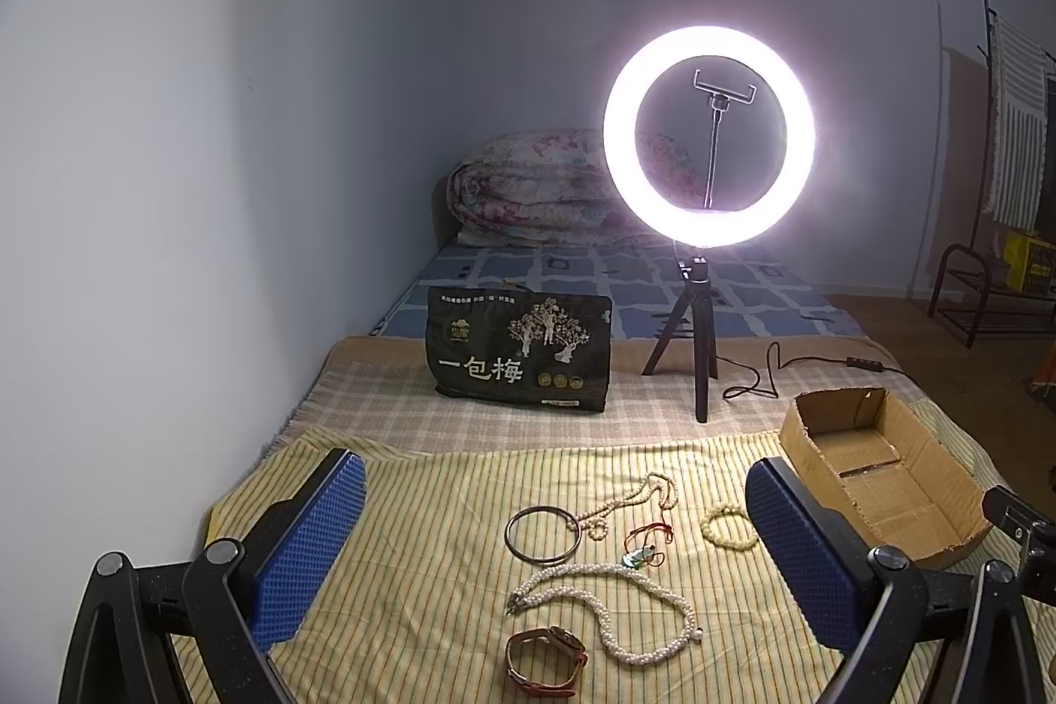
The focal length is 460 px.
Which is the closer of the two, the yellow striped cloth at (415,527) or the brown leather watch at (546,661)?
The brown leather watch.
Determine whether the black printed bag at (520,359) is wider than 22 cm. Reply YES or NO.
NO.
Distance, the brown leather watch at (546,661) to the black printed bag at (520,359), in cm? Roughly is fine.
Approx. 36 cm.
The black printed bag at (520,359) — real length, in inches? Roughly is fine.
Approx. 9 in.
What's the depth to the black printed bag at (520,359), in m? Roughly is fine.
Approx. 0.57 m.
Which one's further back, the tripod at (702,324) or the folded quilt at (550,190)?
The folded quilt.
